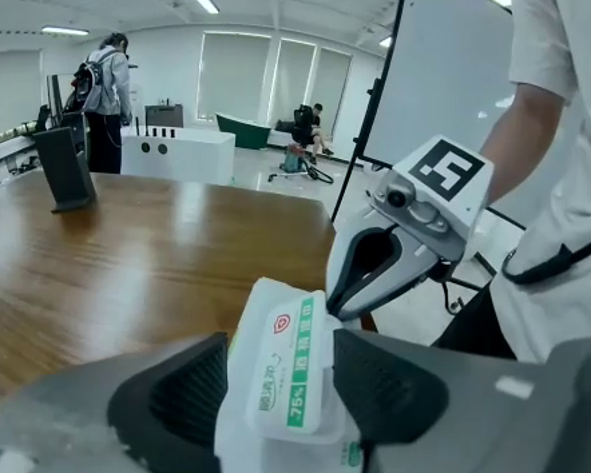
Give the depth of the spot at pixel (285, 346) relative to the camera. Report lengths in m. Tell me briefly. The distance from the camera to the spot at pixel (285, 346) is 0.147 meters.
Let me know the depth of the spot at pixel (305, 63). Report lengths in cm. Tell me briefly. The distance from the camera to the spot at pixel (305, 63) is 348.9 centimeters.
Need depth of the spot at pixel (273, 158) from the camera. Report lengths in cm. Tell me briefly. The spot at pixel (273, 158) is at a depth of 389.9 centimeters.
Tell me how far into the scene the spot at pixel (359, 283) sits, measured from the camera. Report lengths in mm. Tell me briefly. Seen from the camera, the spot at pixel (359, 283) lies at a depth of 171 millimeters.
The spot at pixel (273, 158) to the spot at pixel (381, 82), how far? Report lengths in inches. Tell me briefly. Going straight from the spot at pixel (273, 158) to the spot at pixel (381, 82) covers 137.8 inches.
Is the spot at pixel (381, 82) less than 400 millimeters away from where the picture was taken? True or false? False
